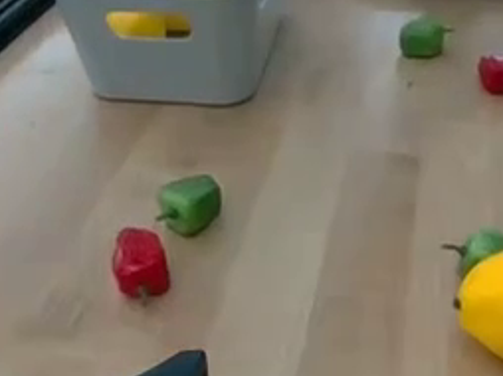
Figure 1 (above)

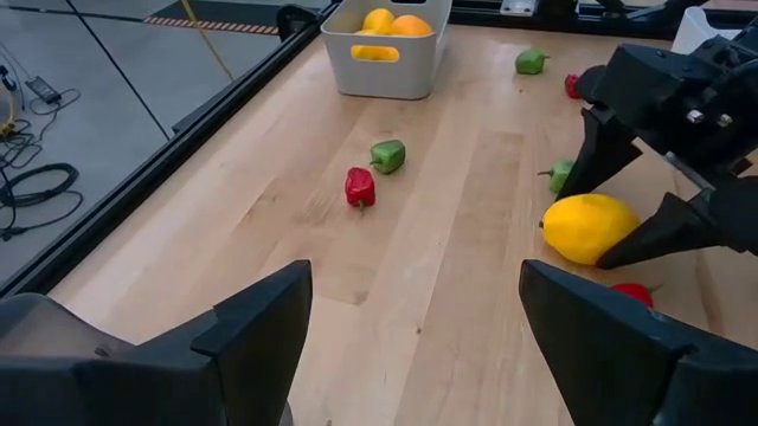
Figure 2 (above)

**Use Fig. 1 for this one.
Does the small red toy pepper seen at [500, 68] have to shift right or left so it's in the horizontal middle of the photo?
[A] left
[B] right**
[A] left

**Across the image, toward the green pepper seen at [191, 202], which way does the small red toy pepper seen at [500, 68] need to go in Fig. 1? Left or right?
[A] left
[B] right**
[A] left

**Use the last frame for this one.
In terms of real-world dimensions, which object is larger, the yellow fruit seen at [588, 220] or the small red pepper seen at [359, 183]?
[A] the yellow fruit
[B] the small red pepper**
[A] the yellow fruit

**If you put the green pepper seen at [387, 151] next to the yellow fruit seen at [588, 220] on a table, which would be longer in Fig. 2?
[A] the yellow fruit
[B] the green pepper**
[A] the yellow fruit

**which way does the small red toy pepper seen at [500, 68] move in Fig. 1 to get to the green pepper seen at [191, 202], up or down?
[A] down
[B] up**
[A] down

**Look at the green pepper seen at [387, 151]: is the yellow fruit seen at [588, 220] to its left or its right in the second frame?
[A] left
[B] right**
[B] right

